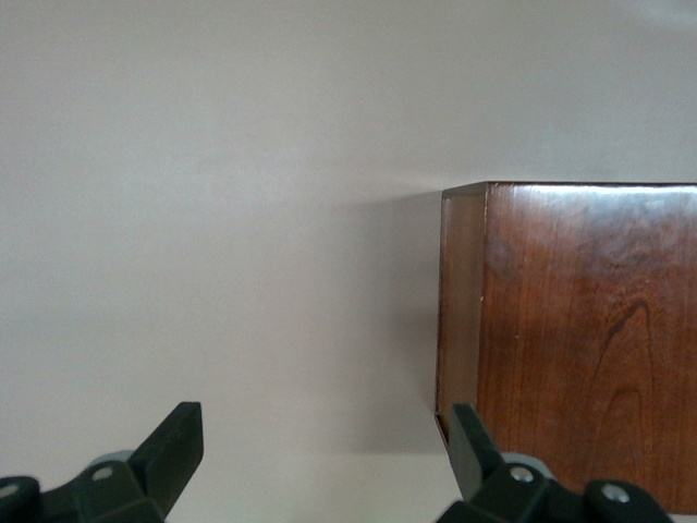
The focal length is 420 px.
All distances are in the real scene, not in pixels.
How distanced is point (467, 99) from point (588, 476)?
484mm

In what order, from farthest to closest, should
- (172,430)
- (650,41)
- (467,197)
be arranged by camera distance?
(650,41) > (467,197) > (172,430)

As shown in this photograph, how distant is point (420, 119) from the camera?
59.2 centimetres

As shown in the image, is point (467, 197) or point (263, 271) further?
point (263, 271)

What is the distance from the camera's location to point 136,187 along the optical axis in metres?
0.61

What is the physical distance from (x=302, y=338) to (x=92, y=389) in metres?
0.34

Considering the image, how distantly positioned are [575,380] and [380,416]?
315 mm

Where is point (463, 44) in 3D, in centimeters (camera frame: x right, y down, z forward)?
(15.4, -30.6, 57.8)

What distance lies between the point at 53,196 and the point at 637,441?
80.3 cm

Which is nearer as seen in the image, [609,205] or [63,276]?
[609,205]

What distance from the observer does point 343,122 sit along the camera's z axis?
0.59 m

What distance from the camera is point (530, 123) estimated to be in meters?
0.59

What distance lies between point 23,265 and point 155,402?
284 millimetres

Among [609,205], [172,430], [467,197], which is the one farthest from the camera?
[467,197]

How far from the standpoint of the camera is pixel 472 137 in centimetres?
59.4

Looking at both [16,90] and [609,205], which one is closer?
[609,205]

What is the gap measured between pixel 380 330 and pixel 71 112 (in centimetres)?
54.5

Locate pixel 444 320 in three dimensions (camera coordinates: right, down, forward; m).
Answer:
(0.128, 0.075, 0.583)

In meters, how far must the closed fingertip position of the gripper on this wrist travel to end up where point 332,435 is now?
0.53

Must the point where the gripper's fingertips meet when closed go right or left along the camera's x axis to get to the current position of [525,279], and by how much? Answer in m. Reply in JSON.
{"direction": "right", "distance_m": 0.179}

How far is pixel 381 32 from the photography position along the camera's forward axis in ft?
1.89

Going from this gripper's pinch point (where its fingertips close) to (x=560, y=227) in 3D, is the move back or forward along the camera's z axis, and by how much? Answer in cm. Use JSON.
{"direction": "forward", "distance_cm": 23.7}

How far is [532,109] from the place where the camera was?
588 millimetres

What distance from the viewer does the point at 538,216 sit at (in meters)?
0.40

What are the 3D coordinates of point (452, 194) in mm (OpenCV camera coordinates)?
(130, -93, 546)

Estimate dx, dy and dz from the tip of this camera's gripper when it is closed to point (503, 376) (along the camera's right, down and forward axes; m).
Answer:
(0.163, 0.048, 0.258)

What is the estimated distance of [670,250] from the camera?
40.2 cm
